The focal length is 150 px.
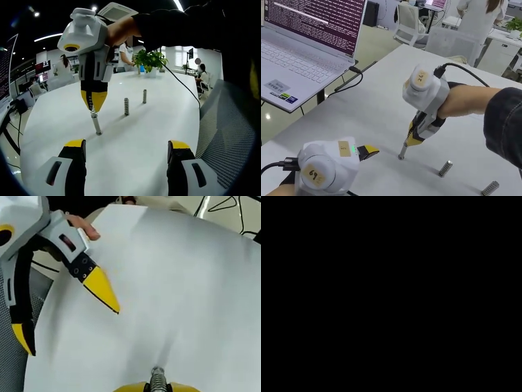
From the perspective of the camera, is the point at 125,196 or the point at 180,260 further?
the point at 125,196

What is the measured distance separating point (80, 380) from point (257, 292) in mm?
336

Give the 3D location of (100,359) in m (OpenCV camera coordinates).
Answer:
(-0.045, 0.092, 0.193)

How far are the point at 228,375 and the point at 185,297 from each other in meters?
0.136

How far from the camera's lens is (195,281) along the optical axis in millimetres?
216

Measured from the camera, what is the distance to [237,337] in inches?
6.68

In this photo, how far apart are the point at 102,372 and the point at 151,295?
134mm

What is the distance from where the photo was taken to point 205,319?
19.0 centimetres

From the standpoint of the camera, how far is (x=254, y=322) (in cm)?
17.2

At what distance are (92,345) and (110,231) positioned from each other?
0.222 metres

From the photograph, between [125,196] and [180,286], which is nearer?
[180,286]

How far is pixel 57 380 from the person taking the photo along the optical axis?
7.49 inches

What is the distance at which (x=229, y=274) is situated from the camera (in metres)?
0.211

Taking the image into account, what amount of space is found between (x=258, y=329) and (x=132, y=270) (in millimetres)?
234

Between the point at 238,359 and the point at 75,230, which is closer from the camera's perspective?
the point at 75,230

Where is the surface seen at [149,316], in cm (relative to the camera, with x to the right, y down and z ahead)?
(2.7, 3.1, 20.5)

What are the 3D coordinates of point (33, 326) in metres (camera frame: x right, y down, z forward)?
(-0.133, 0.036, 0.164)

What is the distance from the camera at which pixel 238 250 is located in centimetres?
22.9

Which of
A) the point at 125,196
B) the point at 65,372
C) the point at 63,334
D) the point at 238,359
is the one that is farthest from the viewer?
the point at 125,196

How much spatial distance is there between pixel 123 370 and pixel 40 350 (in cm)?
15.9

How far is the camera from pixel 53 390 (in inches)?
7.25

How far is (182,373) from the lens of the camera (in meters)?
0.166

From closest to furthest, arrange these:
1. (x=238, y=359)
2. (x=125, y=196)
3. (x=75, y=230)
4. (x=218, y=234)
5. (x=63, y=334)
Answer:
(x=75, y=230) → (x=238, y=359) → (x=63, y=334) → (x=218, y=234) → (x=125, y=196)
